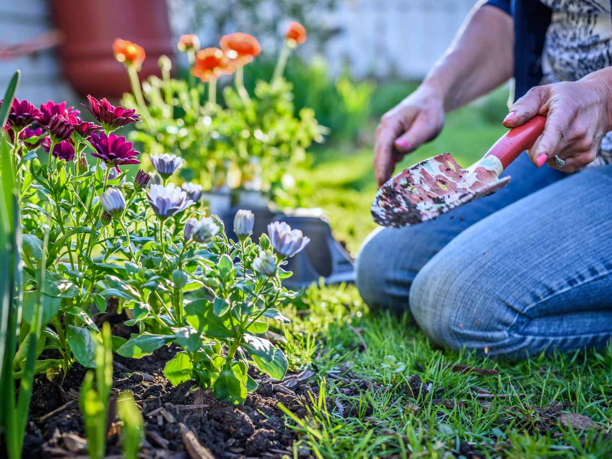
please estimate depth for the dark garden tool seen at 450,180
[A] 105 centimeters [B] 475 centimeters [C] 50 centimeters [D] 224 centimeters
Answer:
A
